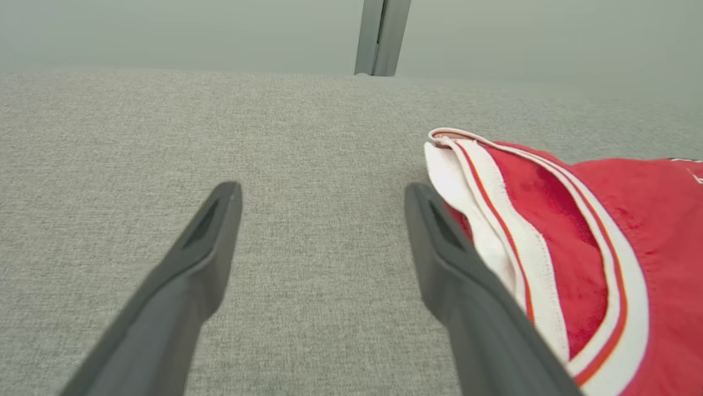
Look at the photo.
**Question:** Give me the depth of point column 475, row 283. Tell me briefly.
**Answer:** About 0.079 m from the camera.

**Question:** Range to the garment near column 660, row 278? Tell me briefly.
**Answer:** About 0.193 m from the camera.

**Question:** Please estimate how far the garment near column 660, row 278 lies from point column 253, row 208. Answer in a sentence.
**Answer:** It's about 0.198 m.

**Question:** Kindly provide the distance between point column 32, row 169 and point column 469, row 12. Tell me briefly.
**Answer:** ~0.653 m

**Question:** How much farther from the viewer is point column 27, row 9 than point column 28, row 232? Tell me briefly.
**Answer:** Roughly 0.330 m.

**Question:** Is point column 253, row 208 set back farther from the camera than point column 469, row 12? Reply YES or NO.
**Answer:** NO.

